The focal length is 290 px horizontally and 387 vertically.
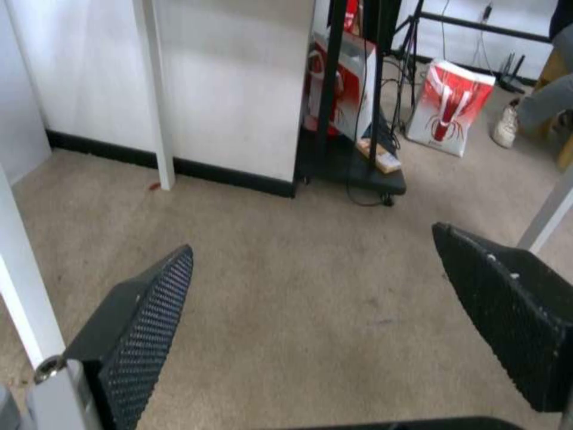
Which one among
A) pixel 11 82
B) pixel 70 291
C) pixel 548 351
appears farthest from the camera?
pixel 11 82

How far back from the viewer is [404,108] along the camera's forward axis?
1798 millimetres

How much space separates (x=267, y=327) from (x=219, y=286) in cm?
15.6

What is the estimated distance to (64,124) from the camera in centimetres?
100.4

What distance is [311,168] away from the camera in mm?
1058

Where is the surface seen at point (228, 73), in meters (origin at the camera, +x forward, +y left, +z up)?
(0.869, 0.183, 0.336)

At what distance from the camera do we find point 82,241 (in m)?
0.794

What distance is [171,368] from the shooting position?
0.605m

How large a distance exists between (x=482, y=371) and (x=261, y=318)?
54.0cm

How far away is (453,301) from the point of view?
83.4cm

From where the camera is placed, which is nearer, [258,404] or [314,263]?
[258,404]

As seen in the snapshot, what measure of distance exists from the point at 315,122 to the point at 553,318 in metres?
1.172

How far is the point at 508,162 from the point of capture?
1535 millimetres

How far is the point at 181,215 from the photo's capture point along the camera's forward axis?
2.995 ft

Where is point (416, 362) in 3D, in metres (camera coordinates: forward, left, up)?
(0.692, -0.304, -0.253)

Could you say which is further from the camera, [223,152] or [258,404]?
[223,152]

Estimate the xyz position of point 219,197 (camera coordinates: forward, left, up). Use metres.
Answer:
(0.995, 0.237, 0.062)

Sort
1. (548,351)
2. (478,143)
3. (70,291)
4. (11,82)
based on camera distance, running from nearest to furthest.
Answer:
(548,351)
(70,291)
(11,82)
(478,143)

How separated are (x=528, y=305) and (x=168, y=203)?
3.227ft

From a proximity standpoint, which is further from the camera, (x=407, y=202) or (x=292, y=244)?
(x=407, y=202)

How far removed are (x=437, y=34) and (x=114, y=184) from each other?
276.2 centimetres

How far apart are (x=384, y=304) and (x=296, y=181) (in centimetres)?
45.9

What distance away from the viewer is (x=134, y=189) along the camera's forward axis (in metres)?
0.961
